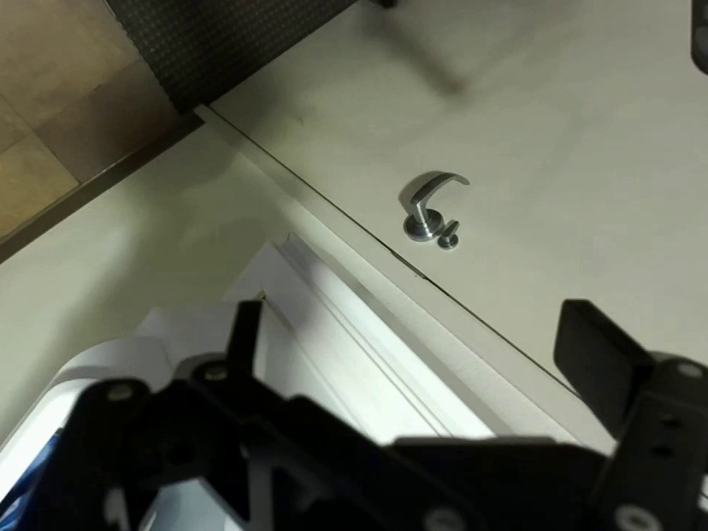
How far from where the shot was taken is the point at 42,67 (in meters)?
1.341

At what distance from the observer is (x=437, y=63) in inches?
53.41

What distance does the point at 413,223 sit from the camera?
39.11 inches

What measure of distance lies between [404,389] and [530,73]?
1050 millimetres

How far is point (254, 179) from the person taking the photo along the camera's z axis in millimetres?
1287

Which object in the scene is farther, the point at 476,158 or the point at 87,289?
the point at 87,289

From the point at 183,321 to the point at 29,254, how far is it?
1277 millimetres

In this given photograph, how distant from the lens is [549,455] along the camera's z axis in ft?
0.316

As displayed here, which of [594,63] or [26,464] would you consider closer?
[26,464]

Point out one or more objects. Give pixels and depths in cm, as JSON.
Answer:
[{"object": "pale room door", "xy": [574, 169], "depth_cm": 97.2}, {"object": "metal handle", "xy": [426, 222], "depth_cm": 97.8}]

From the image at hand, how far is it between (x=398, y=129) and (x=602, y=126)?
0.411 m

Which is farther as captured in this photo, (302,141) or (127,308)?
(302,141)

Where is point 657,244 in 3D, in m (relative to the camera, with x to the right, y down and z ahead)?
(0.439, -0.031, 0.823)

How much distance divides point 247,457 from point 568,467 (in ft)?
0.180

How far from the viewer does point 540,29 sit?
1301 mm

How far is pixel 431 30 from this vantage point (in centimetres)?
147.4

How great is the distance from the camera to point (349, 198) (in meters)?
1.123

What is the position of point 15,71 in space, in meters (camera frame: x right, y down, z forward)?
(-0.856, -0.492, 1.308)
